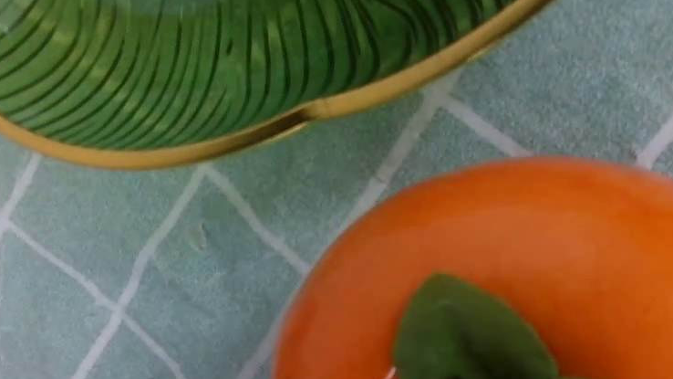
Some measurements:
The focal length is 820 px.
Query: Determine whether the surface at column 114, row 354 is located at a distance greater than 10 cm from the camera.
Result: Yes.
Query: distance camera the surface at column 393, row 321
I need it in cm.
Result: That's 11.0 cm.
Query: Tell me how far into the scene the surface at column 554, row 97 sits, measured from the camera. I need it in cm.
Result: The depth is 16.7 cm.
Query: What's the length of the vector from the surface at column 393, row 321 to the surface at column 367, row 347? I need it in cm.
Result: Straight line: 0.6 cm.
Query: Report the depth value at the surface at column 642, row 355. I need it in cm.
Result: Close to 9.5 cm.
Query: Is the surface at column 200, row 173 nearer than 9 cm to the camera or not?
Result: No.
